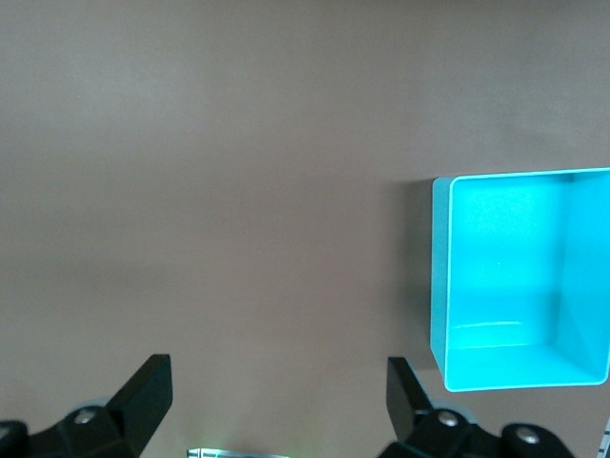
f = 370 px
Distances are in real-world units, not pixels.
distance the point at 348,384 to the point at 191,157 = 0.475 m
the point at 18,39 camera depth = 0.537 m
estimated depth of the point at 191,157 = 0.573 m
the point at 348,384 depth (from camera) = 0.664 m
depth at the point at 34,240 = 0.606 m
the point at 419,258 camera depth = 0.608 m
